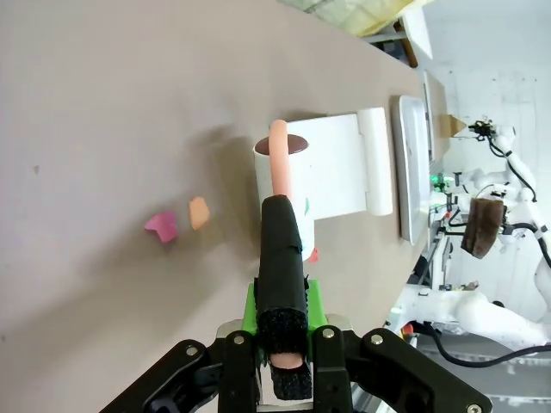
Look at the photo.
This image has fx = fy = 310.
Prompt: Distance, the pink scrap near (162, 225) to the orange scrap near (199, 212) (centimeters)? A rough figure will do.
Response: 3 centimeters

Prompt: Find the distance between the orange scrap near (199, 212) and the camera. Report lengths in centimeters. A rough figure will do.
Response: 23 centimeters

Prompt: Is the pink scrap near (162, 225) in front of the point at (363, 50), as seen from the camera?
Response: Yes

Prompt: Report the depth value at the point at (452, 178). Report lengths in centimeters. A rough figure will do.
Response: 249 centimeters

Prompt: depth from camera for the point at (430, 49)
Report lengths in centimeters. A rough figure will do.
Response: 132 centimeters

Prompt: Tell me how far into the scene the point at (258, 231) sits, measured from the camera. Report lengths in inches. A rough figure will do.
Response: 11 inches

